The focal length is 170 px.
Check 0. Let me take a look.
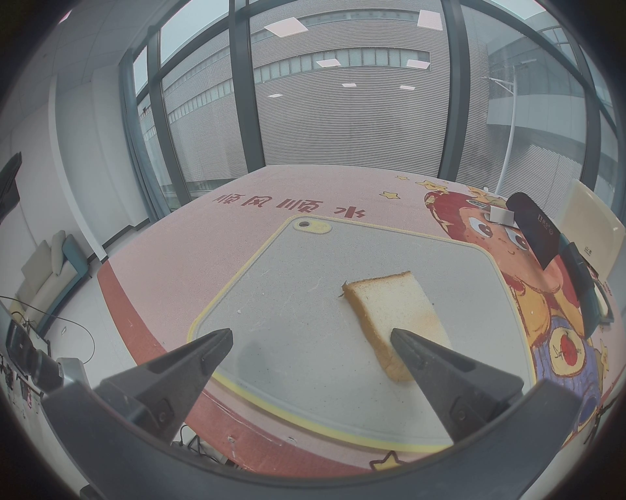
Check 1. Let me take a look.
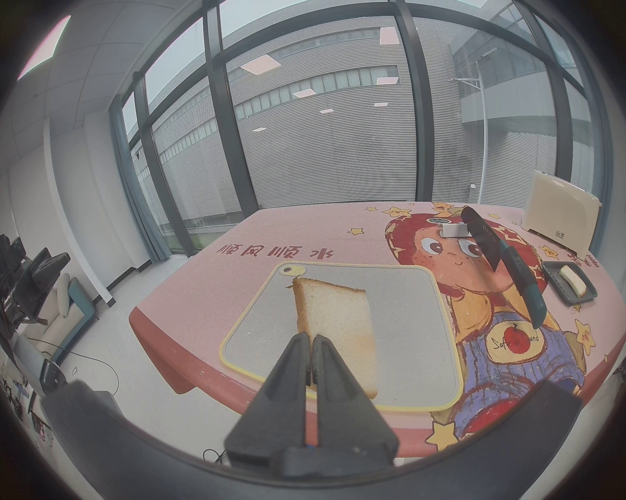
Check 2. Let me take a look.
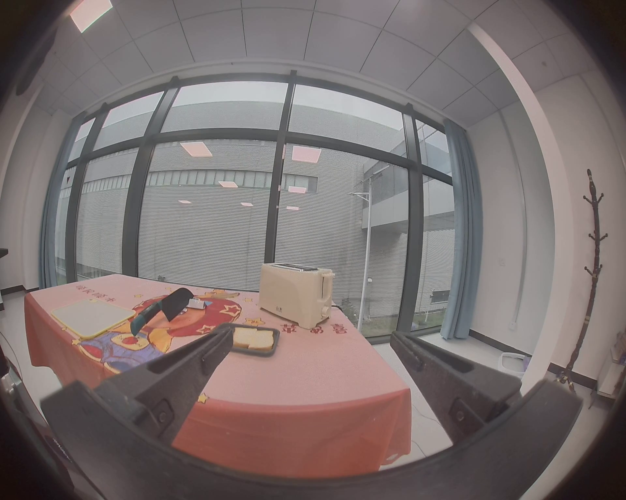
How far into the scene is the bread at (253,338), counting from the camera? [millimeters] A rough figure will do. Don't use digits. three hundred fifty-two millimetres
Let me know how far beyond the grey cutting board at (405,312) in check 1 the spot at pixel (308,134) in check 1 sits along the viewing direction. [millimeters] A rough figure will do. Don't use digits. nine hundred nine millimetres
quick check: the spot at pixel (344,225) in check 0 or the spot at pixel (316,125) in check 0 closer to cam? the spot at pixel (344,225) in check 0
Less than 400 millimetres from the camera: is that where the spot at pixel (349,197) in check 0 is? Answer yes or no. yes
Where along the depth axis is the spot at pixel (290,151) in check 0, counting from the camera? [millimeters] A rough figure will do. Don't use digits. one thousand two hundred eight millimetres
